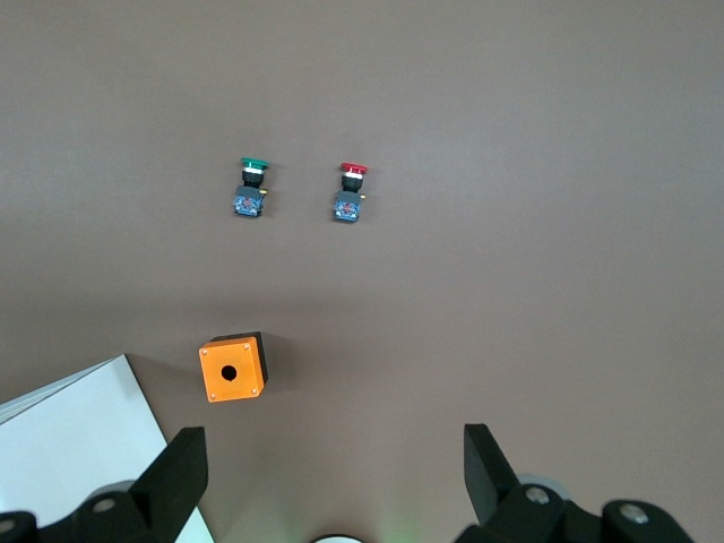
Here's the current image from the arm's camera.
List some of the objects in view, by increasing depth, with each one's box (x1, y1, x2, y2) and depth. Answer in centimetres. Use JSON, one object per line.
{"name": "white paper stack", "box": [0, 355, 213, 543], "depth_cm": 48.4}
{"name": "orange box", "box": [199, 331, 268, 403], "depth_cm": 59.8}

